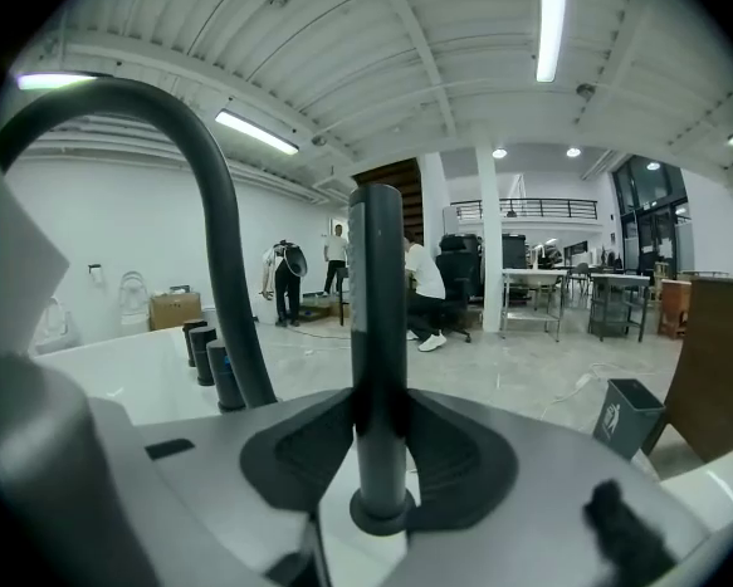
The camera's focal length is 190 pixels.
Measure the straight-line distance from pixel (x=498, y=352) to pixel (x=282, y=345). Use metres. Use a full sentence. Pixel (x=282, y=345) lies at a distance from pixel (x=498, y=352) of about 2.34 metres.
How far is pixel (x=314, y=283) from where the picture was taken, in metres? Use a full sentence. The z-distance from the camera to pixel (x=314, y=283) is 4.61 metres.
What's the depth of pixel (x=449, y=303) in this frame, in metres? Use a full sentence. In this image, the depth of pixel (x=449, y=303) is roughly 2.00 metres.
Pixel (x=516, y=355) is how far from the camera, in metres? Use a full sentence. Pixel (x=516, y=355) sits 1.46 metres from the camera.
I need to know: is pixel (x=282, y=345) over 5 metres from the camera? No.
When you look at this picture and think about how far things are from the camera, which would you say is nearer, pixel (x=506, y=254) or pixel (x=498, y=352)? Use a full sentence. Comparing how far pixel (x=506, y=254) and pixel (x=498, y=352) are from the camera, the nearer is pixel (x=498, y=352).
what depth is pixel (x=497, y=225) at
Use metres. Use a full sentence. The camera's distance to pixel (x=497, y=225) comes out to 1.99 metres.
